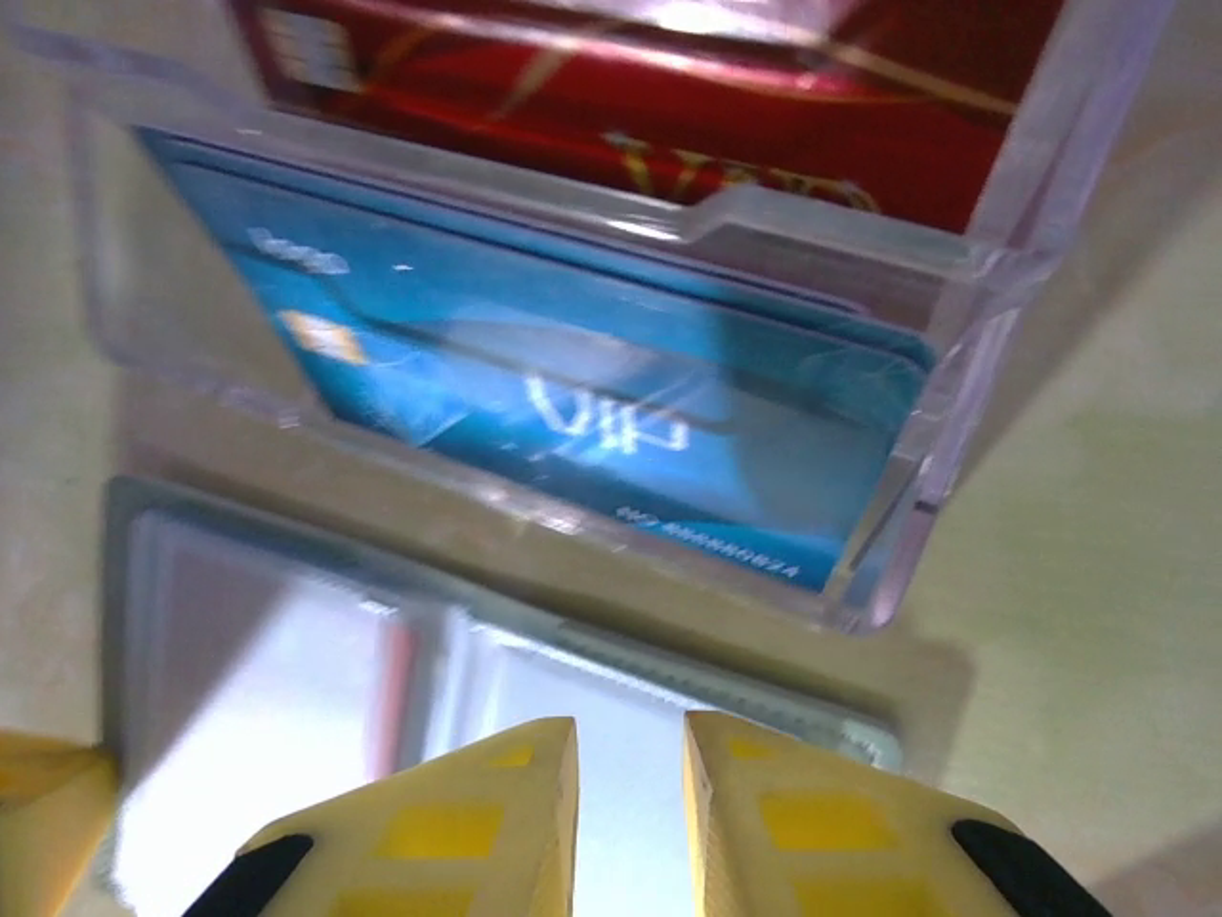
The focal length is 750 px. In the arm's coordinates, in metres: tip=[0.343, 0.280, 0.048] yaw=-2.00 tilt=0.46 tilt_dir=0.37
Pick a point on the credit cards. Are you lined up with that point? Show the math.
Credit cards: pixel (573, 383)
Where the gripper would land: (693, 656)
Offset right in the image ≈ -0.006 m
Offset up in the image ≈ 0.046 m
Image right, in the arm's axes = (cos(yaw), sin(yaw)) = (cos(-2.00), sin(-2.00)) = (-0.416, -0.909)
Image up, in the arm's axes = (-sin(yaw), cos(yaw)) = (0.909, -0.416)
Move = offset right · image right + offset up · image up = -0.006 · (-0.416, -0.909) + 0.046 · (0.909, -0.416) = (0.044, -0.014) m
Target = tip + move = (0.343, 0.280) + (0.044, -0.014) = (0.387, 0.266) m
Distance to move = √(0.044² + (-0.014)²) = 0.046 m
Lined up (within 0.02 m)? 0.046 ≥ 0.02, so no
